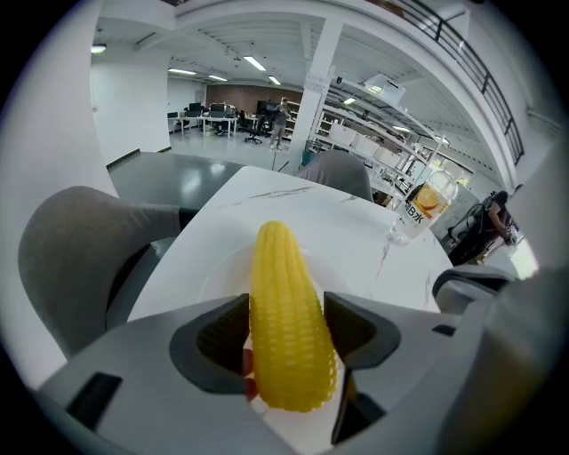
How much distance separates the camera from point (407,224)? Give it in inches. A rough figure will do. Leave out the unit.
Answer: 9
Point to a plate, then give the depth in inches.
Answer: (218,277), 5 inches
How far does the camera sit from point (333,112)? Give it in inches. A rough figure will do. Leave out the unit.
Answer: 56
